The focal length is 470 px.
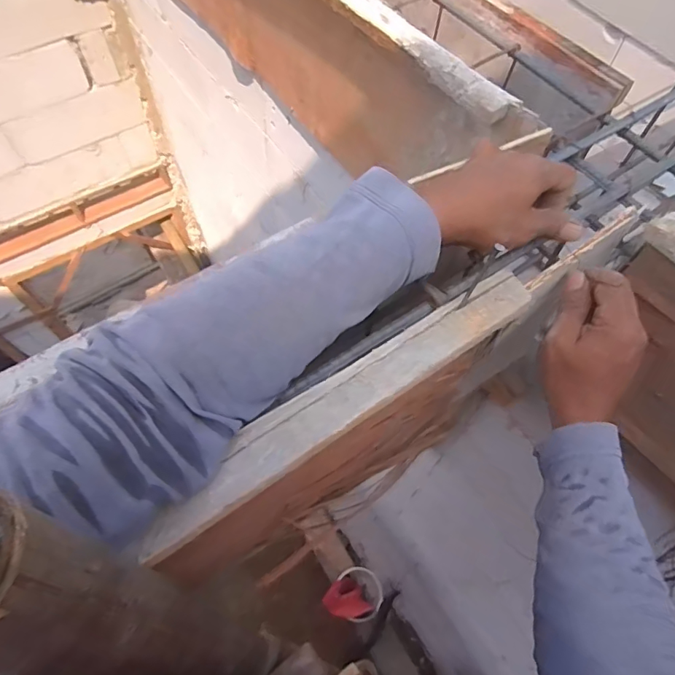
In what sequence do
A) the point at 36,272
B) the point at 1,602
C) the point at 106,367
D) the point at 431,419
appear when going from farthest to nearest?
the point at 36,272 > the point at 431,419 > the point at 106,367 > the point at 1,602

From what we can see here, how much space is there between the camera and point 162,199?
8.366ft

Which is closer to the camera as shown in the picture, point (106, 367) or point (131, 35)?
point (106, 367)

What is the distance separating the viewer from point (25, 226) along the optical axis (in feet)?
7.385

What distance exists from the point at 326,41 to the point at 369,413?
616 millimetres

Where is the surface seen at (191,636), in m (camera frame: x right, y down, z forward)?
(-0.085, 0.174, 0.276)

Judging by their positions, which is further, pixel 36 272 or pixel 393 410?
pixel 36 272

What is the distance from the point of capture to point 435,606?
8.353ft

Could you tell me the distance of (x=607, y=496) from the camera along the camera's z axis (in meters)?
0.366

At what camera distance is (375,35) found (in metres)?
0.587

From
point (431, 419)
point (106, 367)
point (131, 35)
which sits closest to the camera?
point (106, 367)

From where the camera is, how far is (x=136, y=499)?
257 mm

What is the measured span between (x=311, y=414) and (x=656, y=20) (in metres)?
2.254

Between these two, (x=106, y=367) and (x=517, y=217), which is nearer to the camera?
(x=106, y=367)

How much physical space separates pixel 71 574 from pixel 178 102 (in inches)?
76.88

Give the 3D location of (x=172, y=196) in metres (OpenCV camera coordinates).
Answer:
(-0.897, -0.766, 2.578)

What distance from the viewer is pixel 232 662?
358 millimetres

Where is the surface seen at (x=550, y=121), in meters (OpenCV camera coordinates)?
(0.281, -0.284, 0.625)

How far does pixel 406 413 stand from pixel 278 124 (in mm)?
857

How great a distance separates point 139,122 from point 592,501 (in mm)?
2390

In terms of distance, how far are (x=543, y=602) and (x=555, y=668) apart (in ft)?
0.138

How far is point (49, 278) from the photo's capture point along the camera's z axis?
8.243ft

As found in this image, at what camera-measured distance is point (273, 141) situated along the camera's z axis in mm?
1164
